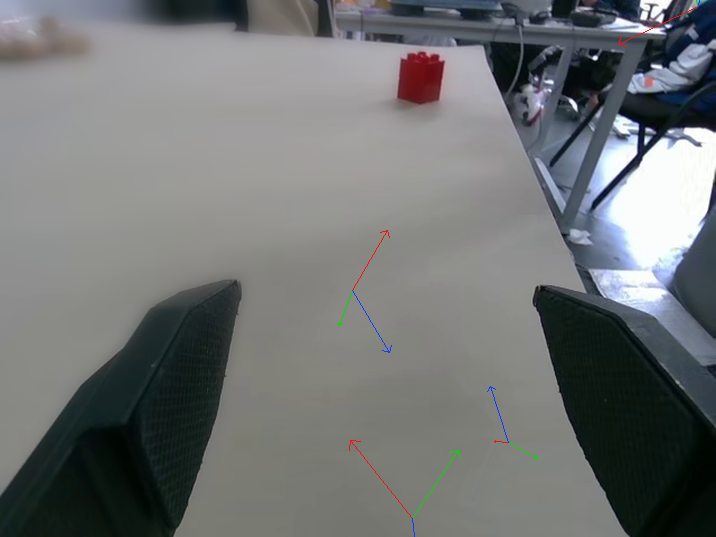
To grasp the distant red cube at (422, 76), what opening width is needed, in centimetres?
~4.5 cm
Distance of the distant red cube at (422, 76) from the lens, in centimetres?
~43.3 cm
